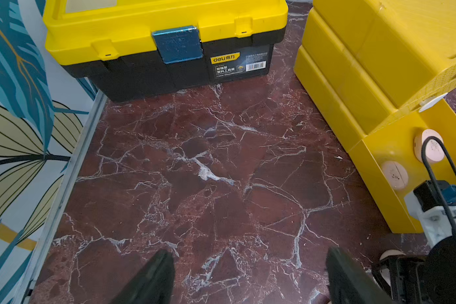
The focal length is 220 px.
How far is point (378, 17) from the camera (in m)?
0.25
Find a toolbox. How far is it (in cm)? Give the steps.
Position in the image: (166, 10)
Opposite edges: (47, 36), (287, 6)
Apparent span = sqrt((287 - 47)^2 + (36 - 6)^2) = 242 px
Real span: about 34.7 cm
Distance from the camera = focal length * real span / apparent span = 220 * 34.7 / 242 = 31.5 cm
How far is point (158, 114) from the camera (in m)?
0.44
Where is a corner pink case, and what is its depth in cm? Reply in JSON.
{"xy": [395, 175], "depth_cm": 37.5}
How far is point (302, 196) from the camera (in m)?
0.38
